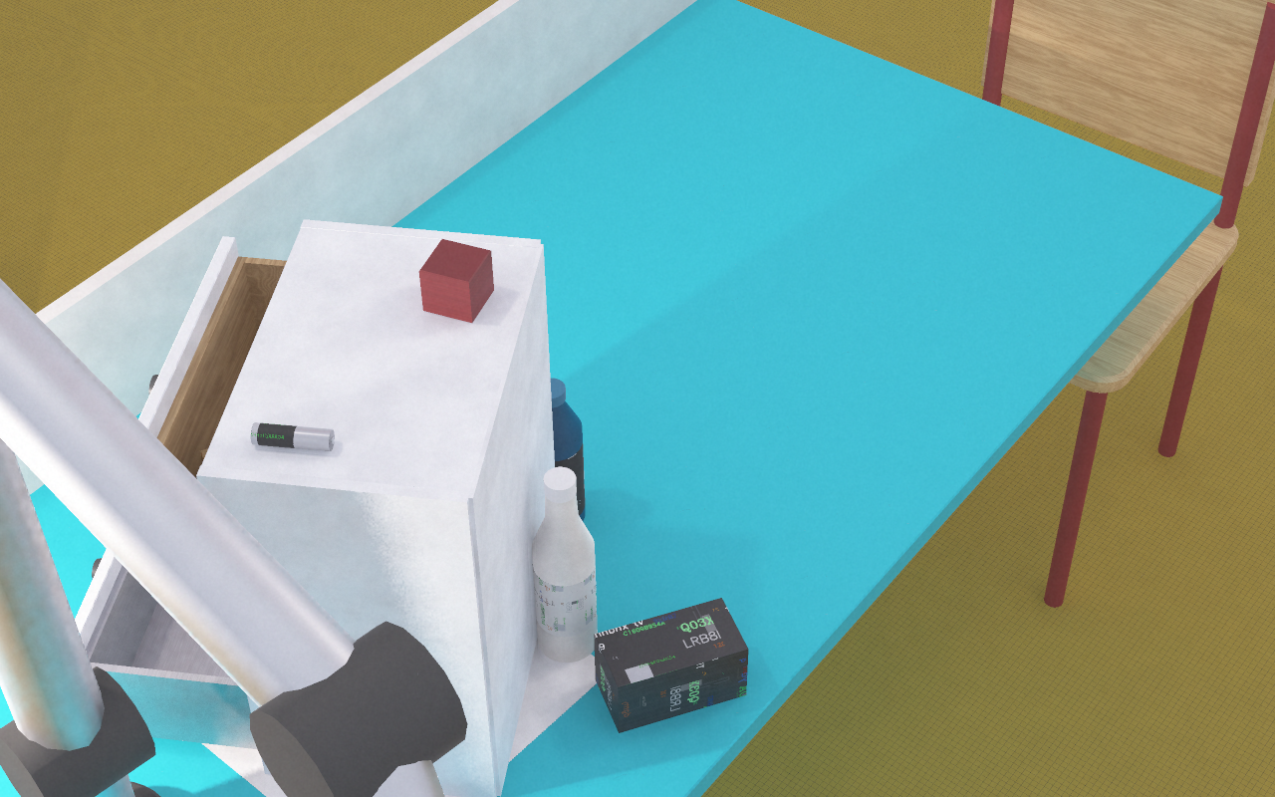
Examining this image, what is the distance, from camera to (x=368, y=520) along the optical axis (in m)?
1.613

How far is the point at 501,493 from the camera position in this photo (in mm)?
1715

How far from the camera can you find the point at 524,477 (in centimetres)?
182.9

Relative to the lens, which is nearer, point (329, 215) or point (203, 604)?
point (203, 604)

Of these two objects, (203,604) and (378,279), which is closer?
(203,604)

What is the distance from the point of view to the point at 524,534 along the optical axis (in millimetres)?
1859

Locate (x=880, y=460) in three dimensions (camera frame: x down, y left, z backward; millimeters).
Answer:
(68, -264, -2177)

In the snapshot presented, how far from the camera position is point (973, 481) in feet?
7.124

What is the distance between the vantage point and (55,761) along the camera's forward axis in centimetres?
165.1

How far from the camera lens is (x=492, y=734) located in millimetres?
1800

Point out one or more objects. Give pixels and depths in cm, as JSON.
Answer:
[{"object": "bottle", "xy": [564, 574], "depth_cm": 188.7}, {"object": "battery", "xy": [292, 436], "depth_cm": 161.4}]

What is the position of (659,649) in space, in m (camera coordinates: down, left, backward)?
(0.238, -0.021, -1.898)

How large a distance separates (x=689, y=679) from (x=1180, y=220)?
977mm

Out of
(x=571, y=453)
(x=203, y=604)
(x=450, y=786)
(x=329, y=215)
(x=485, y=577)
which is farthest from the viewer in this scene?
(x=329, y=215)

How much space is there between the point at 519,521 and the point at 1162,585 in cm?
144.5

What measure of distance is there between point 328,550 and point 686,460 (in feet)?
2.030

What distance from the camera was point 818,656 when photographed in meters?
1.999

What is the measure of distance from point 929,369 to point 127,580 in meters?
0.921
